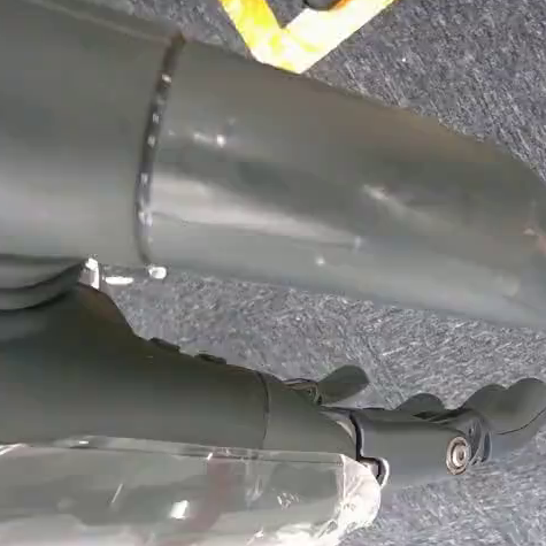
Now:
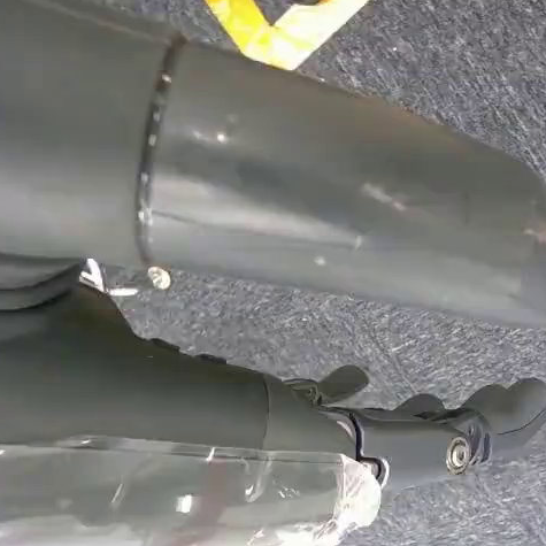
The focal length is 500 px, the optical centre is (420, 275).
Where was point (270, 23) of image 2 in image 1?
[282, 25]
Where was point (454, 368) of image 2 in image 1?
[443, 376]
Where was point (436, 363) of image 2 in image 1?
[425, 371]
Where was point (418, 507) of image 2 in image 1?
[399, 509]
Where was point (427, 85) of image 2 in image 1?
[433, 98]
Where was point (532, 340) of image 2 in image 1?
[522, 354]
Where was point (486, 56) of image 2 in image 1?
[494, 74]
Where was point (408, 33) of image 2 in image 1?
[418, 46]
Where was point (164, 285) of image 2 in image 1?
[160, 276]
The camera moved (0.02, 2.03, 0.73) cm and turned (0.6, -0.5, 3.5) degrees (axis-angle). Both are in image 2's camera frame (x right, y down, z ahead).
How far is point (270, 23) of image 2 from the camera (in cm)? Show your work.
Same point in image 1: (282, 25)
Lens distortion: small
Without the rotation = (282, 25) rotated by (-0.6, 0.5, -3.5) degrees = (273, 41)
Parallax in y = 41 − 23 = 18 px
Pixels from centre = 41 − 275 = -234 px
Depth = (focal length × move down − pixels from centre × move ahead) / parallax = (500 × 2.03 − (-234) × 0.73) / 18 = (1015 − (-170.82)) / 18 = 1185.82 / 18 = 65.9 cm
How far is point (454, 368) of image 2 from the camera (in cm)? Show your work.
Same point in image 1: (443, 376)
Lens distortion: small
Without the rotation = (443, 376) rotated by (-0.6, 0.5, -3.5) degrees = (454, 380)
Parallax in y = 380 − 368 = 12 px
Pixels from centre = 380 − 275 = 105 px
Depth = (focal length × move down − pixels from centre × move ahead) / parallax = (500 × 2.03 − 105 × 0.73) / 12 = (1015 − 76.65) / 12 = 938.35 / 12 = 78.2 cm
